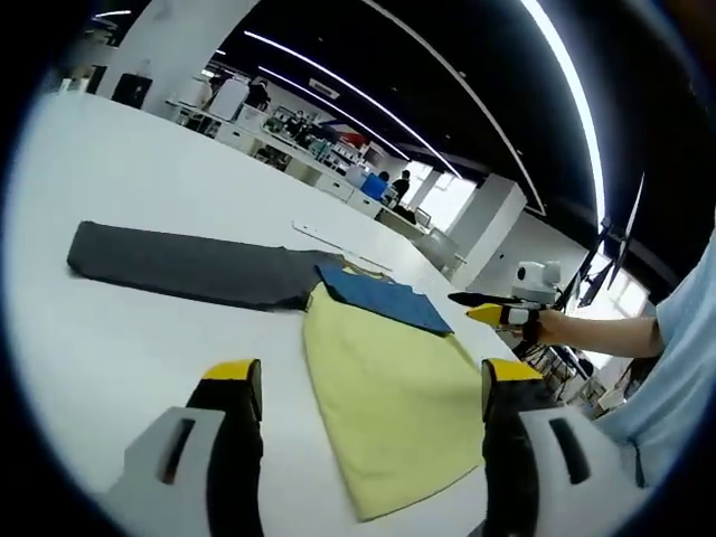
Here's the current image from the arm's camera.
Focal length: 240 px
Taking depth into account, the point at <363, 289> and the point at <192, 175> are 43.7 cm apart.
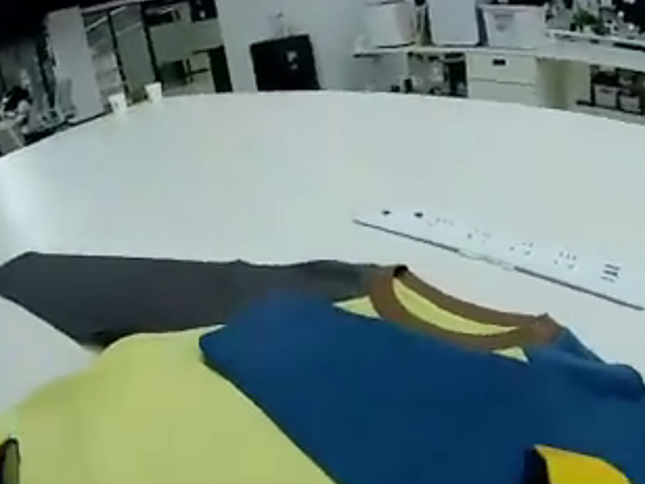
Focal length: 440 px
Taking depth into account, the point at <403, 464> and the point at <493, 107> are 79.6 cm apart.
